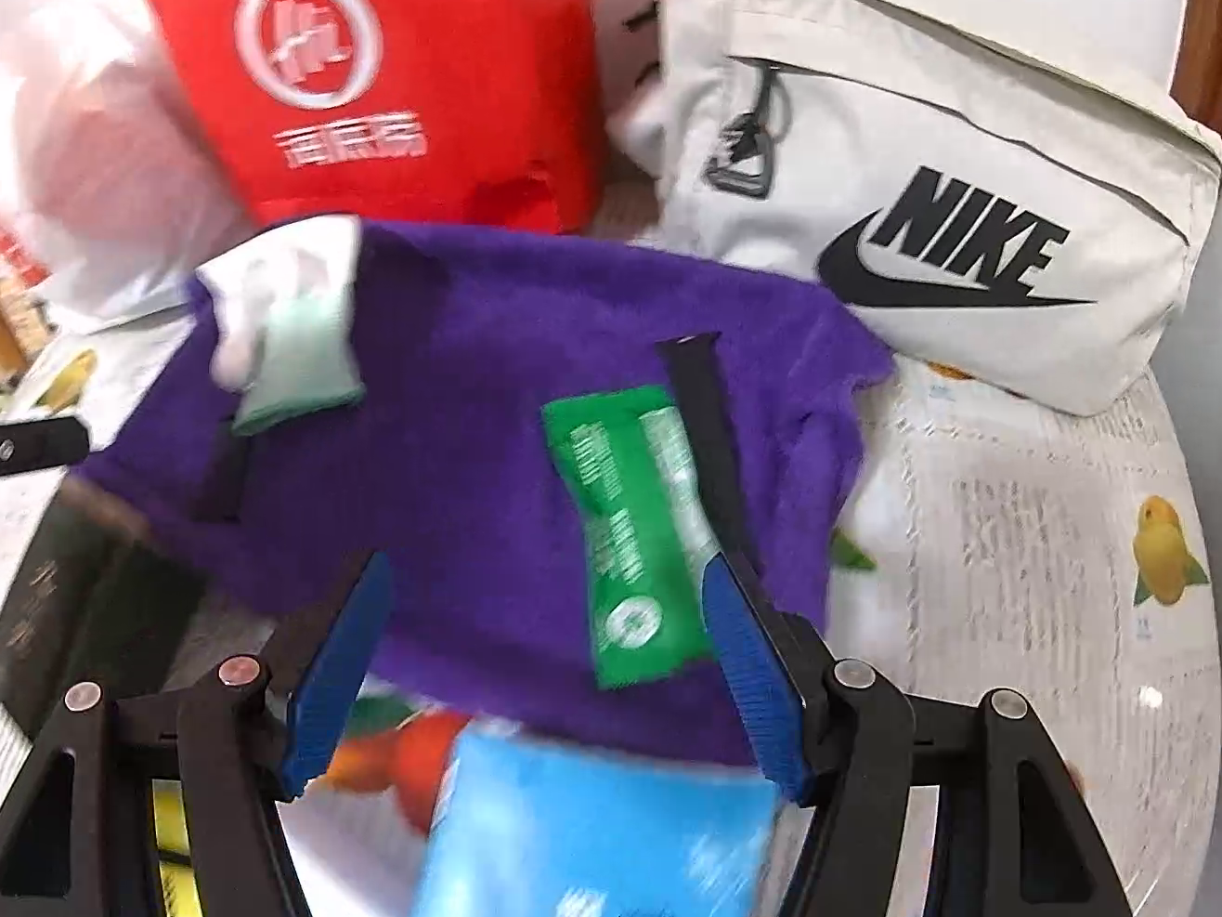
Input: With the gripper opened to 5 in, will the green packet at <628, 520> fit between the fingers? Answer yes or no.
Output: Yes
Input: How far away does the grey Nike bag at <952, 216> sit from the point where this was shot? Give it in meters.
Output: 0.188 m
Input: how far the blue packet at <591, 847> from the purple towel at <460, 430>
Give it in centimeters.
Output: 18.5 cm
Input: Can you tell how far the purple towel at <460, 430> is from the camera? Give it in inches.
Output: 10.2 in
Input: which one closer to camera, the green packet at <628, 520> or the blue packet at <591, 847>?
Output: The blue packet
